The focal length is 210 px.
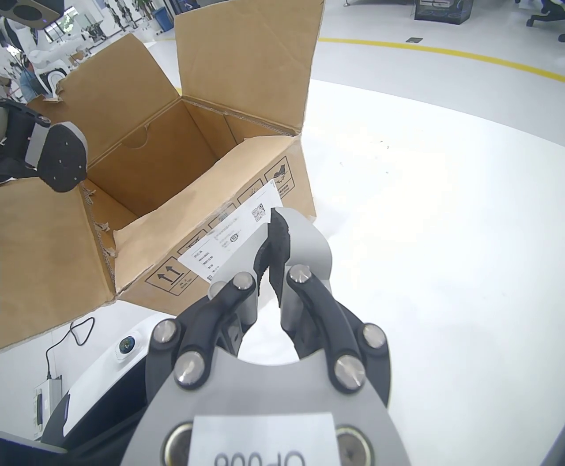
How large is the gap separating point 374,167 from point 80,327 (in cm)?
157.5

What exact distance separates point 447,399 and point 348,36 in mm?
2987

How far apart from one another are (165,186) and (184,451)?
482 mm

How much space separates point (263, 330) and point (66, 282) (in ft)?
0.72

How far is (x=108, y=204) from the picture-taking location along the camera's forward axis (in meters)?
0.35

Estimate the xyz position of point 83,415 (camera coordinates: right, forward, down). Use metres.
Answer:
(-0.519, 0.534, 0.519)

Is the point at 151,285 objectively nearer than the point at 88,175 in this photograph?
Yes

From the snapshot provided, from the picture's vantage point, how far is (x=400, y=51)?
1687 millimetres

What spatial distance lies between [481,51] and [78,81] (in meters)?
2.53

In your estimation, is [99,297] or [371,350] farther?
[99,297]

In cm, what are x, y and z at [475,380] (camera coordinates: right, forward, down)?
(21.3, 19.5, 15.8)

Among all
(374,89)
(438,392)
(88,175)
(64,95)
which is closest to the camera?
(438,392)

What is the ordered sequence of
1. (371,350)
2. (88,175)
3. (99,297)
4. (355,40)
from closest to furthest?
(371,350) → (99,297) → (88,175) → (355,40)

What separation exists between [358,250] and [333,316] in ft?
0.84

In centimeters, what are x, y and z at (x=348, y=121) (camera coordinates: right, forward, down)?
(17.0, 45.6, -23.6)

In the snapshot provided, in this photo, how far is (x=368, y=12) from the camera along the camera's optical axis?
2.30m

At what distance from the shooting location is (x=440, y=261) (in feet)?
0.86

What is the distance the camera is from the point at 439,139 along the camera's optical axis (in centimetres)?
35.7

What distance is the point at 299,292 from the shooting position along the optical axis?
0.08m

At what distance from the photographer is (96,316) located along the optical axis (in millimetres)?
1122

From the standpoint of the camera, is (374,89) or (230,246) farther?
(374,89)

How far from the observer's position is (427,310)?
0.24m

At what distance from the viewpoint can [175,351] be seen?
0.07 m
